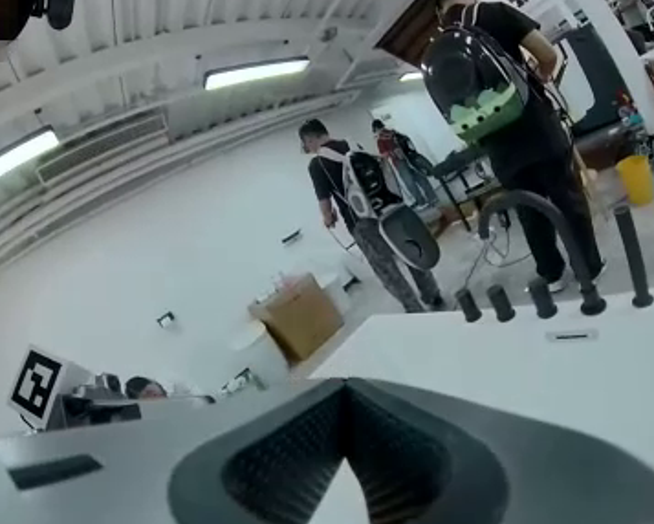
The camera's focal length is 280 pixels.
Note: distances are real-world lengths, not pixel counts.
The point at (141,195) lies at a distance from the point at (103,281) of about 0.90 m.
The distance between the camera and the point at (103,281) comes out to 2.20 m.
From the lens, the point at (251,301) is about 2.82 m away.
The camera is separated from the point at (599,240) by 1.17 m.
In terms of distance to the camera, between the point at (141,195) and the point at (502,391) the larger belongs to the point at (141,195).
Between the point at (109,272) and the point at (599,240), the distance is 3.75 m.
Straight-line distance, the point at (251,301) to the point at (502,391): 2.64 m.
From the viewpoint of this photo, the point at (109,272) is 2.23 m away.
